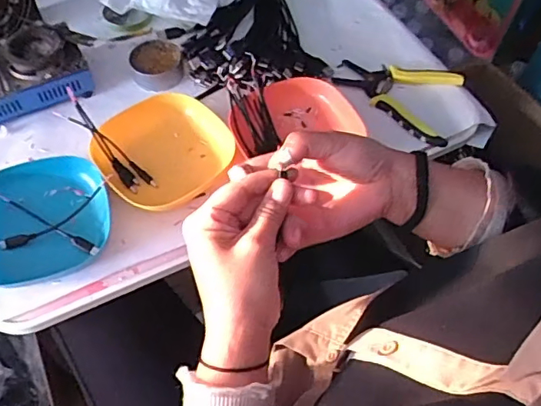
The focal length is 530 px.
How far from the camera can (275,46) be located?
705 mm

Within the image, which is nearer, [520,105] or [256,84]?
[256,84]

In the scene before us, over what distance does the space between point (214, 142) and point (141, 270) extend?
0.162 metres

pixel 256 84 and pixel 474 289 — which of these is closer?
pixel 474 289

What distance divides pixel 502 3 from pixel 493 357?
2.841 ft

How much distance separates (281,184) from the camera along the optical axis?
14.95 inches

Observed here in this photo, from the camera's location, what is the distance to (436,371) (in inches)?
12.00

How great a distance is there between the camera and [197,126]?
59.8 centimetres

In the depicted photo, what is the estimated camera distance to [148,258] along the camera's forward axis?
52.4 centimetres

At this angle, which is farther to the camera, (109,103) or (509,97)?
(509,97)

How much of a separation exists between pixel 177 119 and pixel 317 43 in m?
0.220

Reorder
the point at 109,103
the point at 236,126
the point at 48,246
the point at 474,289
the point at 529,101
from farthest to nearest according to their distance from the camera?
the point at 529,101 > the point at 109,103 > the point at 236,126 > the point at 48,246 > the point at 474,289

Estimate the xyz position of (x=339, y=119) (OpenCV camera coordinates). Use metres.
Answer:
(0.081, -0.098, 0.622)

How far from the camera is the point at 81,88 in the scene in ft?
2.071

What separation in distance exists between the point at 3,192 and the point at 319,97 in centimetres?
36.0

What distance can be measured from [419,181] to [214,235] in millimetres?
176

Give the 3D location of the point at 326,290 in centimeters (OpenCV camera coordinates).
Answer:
(6.2, 9.7, 58.8)

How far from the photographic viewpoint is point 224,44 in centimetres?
65.7

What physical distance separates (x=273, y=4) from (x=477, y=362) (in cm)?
56.4

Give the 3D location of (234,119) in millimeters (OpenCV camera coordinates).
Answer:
(-40, -92, 585)

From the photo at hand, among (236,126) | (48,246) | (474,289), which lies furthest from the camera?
(236,126)

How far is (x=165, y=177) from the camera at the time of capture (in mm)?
581

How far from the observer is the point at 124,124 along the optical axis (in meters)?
0.587
